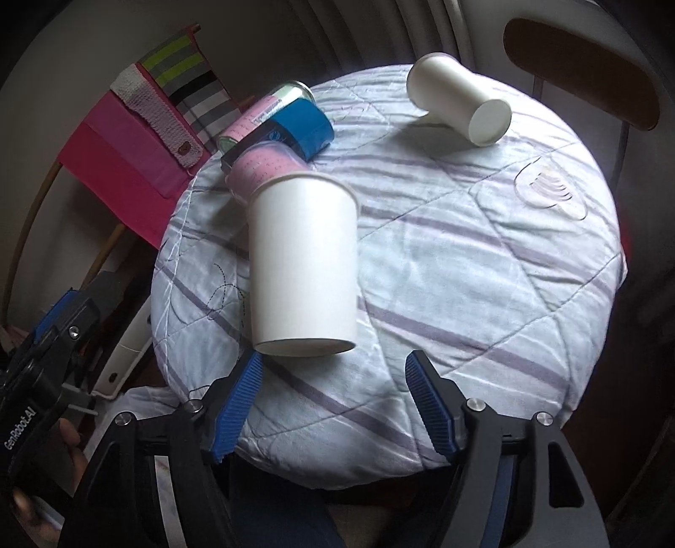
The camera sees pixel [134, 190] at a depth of 759 millimeters.
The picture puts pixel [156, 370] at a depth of 1188 millimeters.
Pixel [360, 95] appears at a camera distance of 293 millimeters.
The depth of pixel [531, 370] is 100 millimeters.
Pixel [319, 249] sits 118 millimeters from the camera.
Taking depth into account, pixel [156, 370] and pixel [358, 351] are 1525 millimeters apart.
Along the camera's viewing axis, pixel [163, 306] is 242 millimeters out.
